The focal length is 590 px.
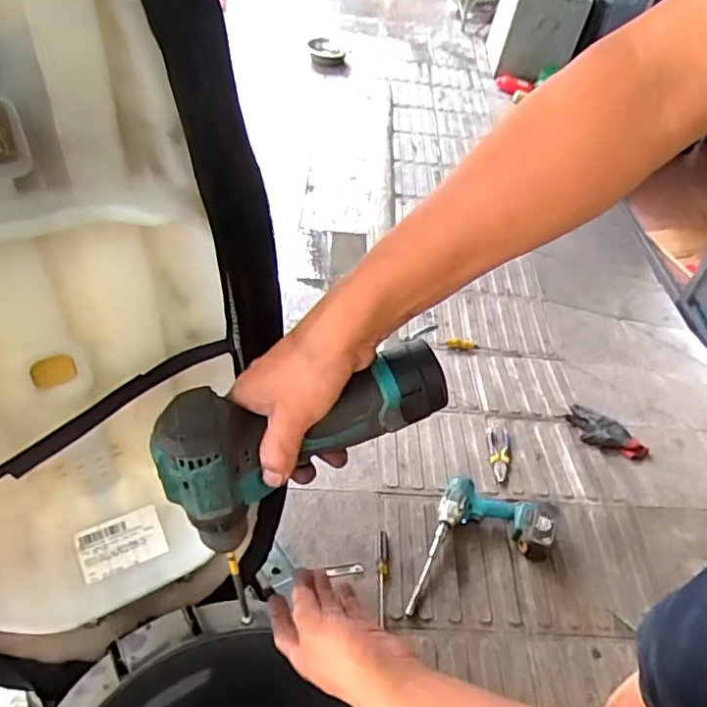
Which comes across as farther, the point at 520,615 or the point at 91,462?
the point at 520,615

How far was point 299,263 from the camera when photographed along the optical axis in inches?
78.42

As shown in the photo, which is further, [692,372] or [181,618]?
[692,372]

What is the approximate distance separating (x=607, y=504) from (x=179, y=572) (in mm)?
1090

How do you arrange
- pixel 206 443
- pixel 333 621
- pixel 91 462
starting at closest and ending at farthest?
1. pixel 206 443
2. pixel 333 621
3. pixel 91 462

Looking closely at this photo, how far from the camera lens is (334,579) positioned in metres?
1.140

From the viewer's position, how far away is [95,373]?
0.464 m

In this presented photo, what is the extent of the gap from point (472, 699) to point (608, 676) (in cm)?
89.0

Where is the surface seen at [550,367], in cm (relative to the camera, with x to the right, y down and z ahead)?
(61.1, 4.4, 182.4)

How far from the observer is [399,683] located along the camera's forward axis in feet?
1.310

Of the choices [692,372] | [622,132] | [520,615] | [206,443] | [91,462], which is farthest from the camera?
[692,372]

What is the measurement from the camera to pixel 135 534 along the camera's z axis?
0.586 metres

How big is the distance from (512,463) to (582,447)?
0.215m

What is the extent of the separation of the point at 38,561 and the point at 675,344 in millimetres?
2036

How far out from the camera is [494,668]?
1105 mm

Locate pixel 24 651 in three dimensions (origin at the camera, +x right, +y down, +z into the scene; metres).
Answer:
(-0.306, 0.277, 0.551)

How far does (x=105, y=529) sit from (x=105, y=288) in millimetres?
276

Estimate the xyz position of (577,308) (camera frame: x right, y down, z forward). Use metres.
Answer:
(0.798, -0.159, 2.091)

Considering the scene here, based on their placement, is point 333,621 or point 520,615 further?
point 520,615

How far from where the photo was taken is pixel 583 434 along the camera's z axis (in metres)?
1.543

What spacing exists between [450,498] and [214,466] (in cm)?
97.3

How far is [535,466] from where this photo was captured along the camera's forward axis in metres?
1.437

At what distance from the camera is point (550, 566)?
1.240 m
